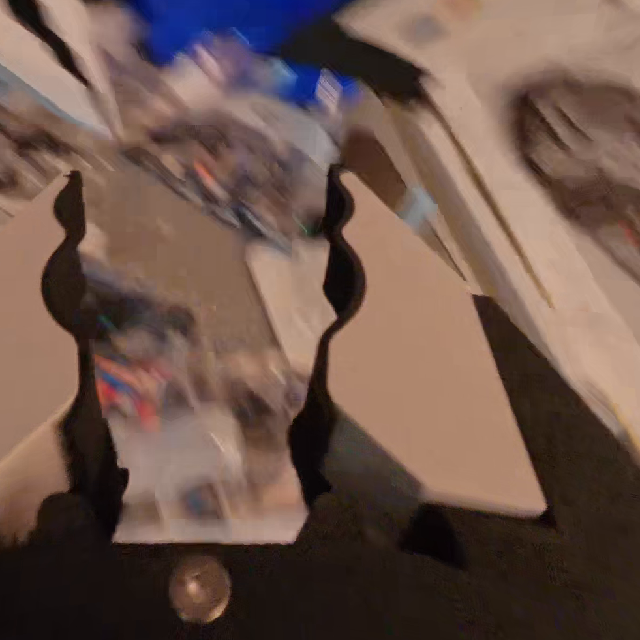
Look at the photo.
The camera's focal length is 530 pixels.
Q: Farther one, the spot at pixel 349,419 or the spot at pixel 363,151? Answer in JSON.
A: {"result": "spot at pixel 363,151"}
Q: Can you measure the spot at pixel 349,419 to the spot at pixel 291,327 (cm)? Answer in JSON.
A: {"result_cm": 36.5}
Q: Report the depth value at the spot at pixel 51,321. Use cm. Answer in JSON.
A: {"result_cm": 7.9}
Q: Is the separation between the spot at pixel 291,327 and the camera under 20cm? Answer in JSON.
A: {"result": false}
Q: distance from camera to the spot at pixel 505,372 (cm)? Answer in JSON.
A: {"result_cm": 8.7}
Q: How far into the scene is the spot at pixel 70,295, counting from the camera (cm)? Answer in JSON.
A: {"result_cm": 9.2}
